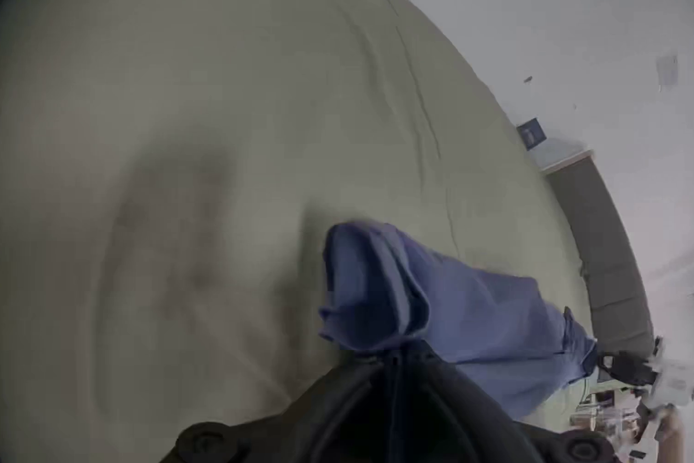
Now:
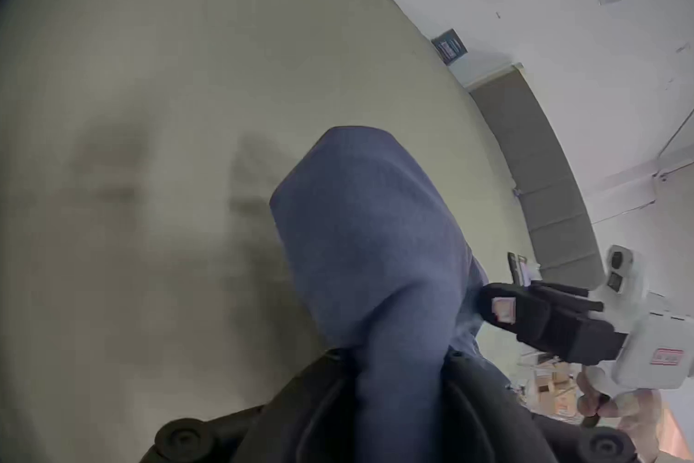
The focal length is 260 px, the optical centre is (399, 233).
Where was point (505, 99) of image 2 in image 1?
[577, 182]
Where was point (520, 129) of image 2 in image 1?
[589, 213]
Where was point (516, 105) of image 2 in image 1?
[587, 189]
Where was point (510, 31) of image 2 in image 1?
[583, 119]
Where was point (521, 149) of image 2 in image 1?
[589, 232]
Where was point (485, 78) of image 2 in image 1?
[559, 163]
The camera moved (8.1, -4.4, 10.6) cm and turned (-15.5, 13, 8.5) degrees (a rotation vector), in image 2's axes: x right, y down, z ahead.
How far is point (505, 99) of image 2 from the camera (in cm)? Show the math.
Match in image 1: (577, 182)
Lens distortion: too large to triangulate
Depth ≈ 109.3 cm
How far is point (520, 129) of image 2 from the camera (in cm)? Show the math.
Match in image 1: (589, 213)
Lens distortion: too large to triangulate
Depth ≈ 104.7 cm
